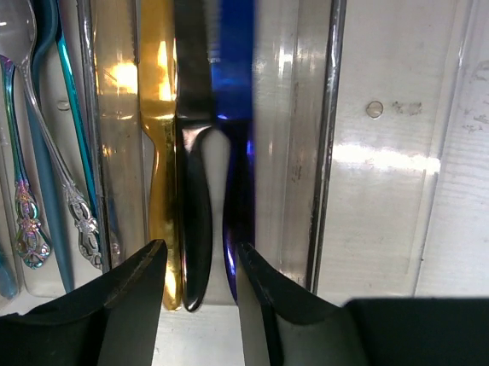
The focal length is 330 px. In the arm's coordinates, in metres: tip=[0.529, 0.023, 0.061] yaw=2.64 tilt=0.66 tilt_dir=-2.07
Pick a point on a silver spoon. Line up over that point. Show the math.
Silver spoon: at (2, 25)
Going straight down, the gripper lands at: (202, 229)
Offset right in the image ≈ -0.090 m
Offset up in the image ≈ 0.097 m
Image right, in the arm's axes = (cos(yaw), sin(yaw)) = (cos(2.64), sin(2.64)) = (-0.877, 0.481)
Image up, in the arm's axes = (-sin(yaw), cos(yaw)) = (-0.481, -0.877)
Move = offset right · image right + offset up · image up = -0.090 · (-0.877, 0.481) + 0.097 · (-0.481, -0.877) = (0.032, -0.128) m
New position = tip + move = (0.529, 0.023) + (0.032, -0.128) = (0.561, -0.105) m
Distance to move = √(0.032² + (-0.128)²) = 0.132 m
Lined up already (within 0.02 m)? 0.132 ≥ 0.02, so no
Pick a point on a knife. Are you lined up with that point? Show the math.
Knife: at (158, 51)
Going straight down, the gripper lands at: (202, 229)
Offset right in the image ≈ -0.021 m
Offset up in the image ≈ 0.088 m
Image right, in the arm's axes = (cos(yaw), sin(yaw)) = (cos(2.64), sin(2.64)) = (-0.877, 0.481)
Image up, in the arm's axes = (-sin(yaw), cos(yaw)) = (-0.481, -0.877)
Move = offset right · image right + offset up · image up = -0.021 · (-0.877, 0.481) + 0.088 · (-0.481, -0.877) = (-0.024, -0.087) m
New position = tip + move = (0.529, 0.023) + (-0.024, -0.087) = (0.505, -0.064) m
Distance to move = √((-0.024)² + (-0.087)²) = 0.090 m
Lined up (within 0.02 m)? 0.090 ≥ 0.02, so no
